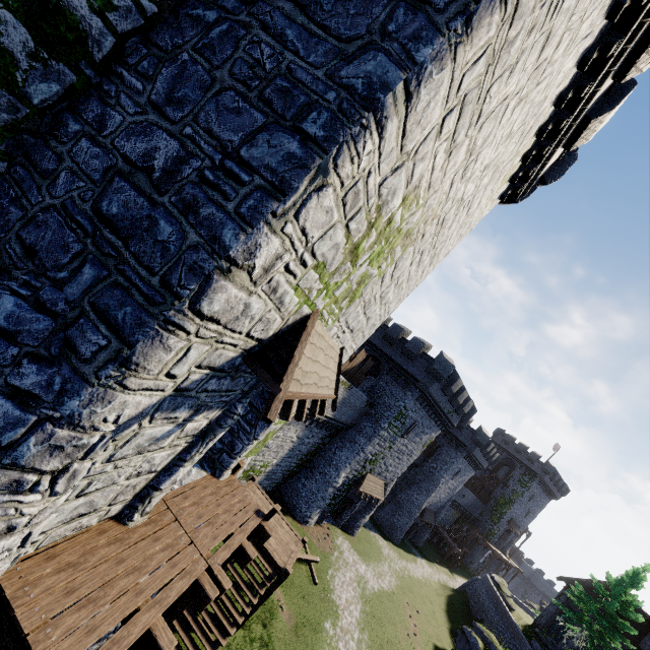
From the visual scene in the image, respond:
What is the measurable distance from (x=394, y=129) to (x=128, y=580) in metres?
7.34

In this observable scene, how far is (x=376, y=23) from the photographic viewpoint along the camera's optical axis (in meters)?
3.38

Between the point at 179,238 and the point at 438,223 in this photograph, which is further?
the point at 438,223

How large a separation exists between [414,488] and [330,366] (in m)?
38.7

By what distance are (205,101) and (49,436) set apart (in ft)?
12.4

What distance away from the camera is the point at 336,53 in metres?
3.39

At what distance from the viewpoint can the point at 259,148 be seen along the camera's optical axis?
10.8 feet

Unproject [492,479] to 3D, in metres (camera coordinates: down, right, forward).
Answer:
(27.70, 29.88, 58.12)

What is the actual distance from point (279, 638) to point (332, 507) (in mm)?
13159

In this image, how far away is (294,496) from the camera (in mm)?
25156

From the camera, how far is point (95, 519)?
16.8ft

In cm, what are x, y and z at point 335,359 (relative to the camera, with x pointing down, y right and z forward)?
(97, 30, 927)

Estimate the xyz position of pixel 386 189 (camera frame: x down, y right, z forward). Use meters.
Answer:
(-1.89, 0.86, 4.53)

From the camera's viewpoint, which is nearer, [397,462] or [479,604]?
[397,462]

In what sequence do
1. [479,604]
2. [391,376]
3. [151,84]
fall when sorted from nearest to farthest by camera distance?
[151,84] < [391,376] < [479,604]

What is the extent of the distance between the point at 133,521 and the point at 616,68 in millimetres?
15088

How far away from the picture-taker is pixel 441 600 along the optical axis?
115 ft

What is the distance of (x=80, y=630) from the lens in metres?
4.09

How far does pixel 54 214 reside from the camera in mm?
3545

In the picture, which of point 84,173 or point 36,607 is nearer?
point 84,173

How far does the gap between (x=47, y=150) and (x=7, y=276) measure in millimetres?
1553

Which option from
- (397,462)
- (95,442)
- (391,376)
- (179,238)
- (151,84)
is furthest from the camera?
(397,462)

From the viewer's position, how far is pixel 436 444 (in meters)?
42.1
